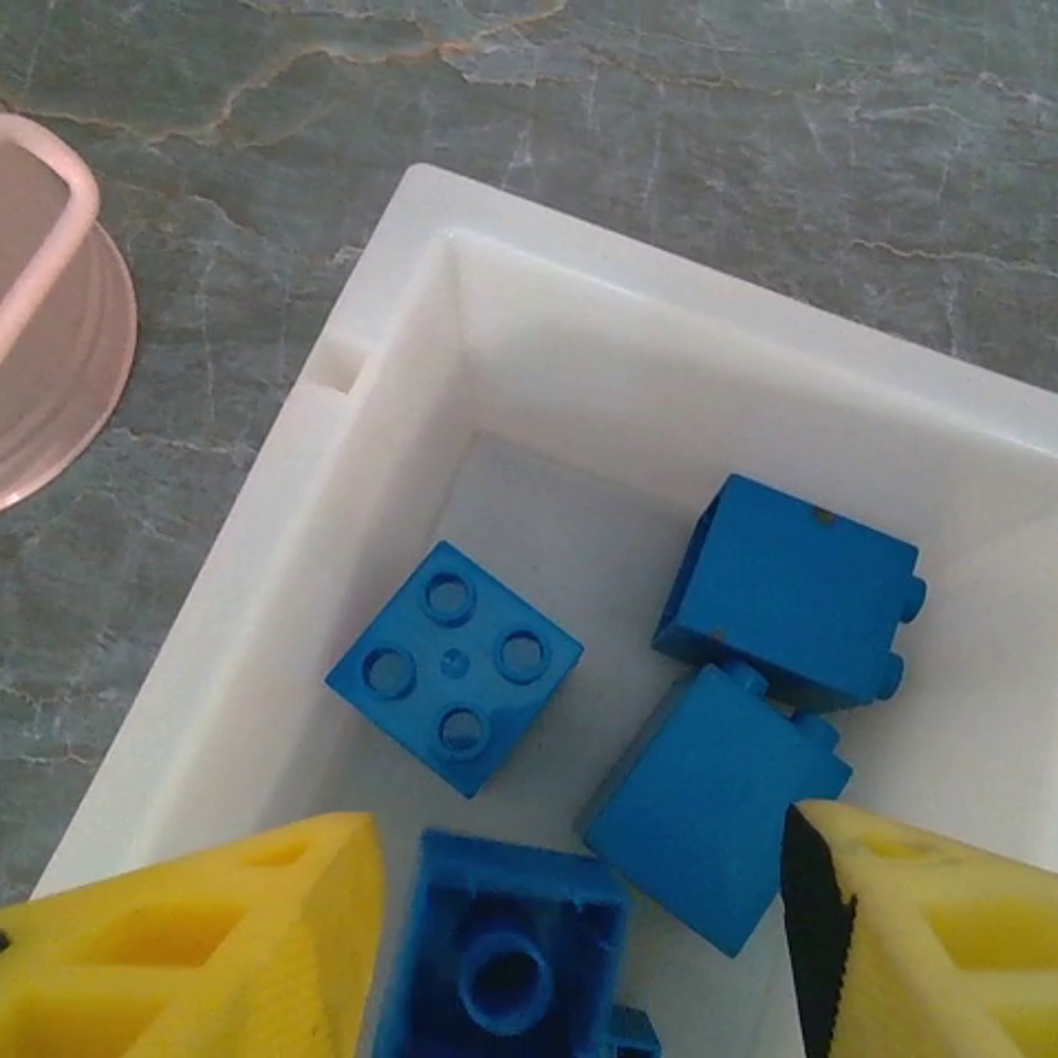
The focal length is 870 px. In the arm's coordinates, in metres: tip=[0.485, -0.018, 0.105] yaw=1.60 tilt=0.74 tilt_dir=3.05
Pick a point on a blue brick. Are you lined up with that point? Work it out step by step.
Blue brick: pixel (510, 970)
Where the gripper would land if lowered vertically: (534, 821)
Error right in the image: about -0.006 m
Error up in the image: about -0.018 m
Image right, in the arm's axes = (cos(yaw), sin(yaw)) = (cos(1.60), sin(1.60)) = (-0.029, 1.000)
Image up, in the arm's axes = (-sin(yaw), cos(yaw)) = (-1.000, -0.029)
Move = error right * image right + error up * image up = -0.006 * (-0.029, 1.000) + (-0.018) * (-1.000, -0.029) = (0.018, -0.005) m
Target = tip + move = (0.485, -0.018) + (0.018, -0.005) = (0.503, -0.023) m
Distance to move = sqrt(0.018^2 + (-0.005)^2) = 0.019 m
Lined up (within 0.02 m)? 0.019 < 0.02, so yes
